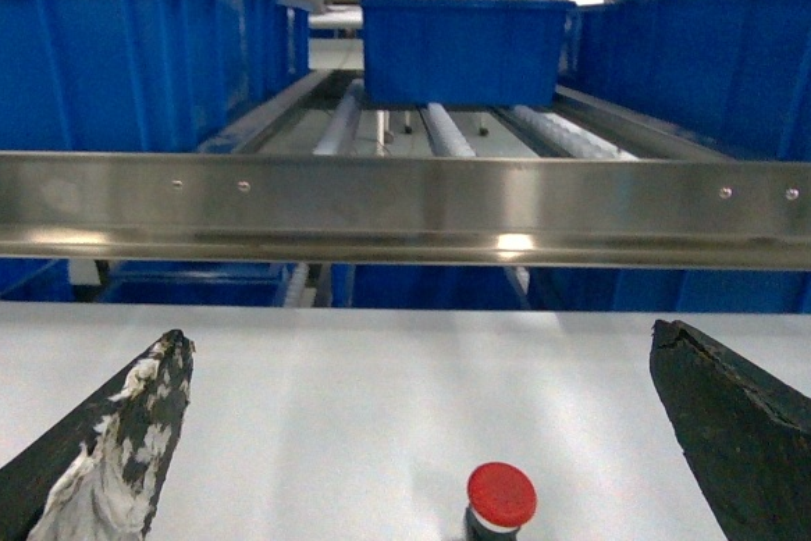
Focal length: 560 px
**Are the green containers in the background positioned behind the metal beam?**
The containers behind the metal beam are blue rather than green.

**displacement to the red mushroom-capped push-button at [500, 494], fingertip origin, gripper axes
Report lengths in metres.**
Looks like 0.060 m to the right, 0.218 m down and 0.113 m forward.

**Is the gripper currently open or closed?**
The gripper is open, with its two fingers spread well apart.

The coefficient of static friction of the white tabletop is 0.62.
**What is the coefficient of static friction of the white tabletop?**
The coefficient of static friction of the white tabletop is 0.62.

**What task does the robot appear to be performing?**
The robot appears to be approaching the small red-topped object on the table, possibly to grasp or press it.

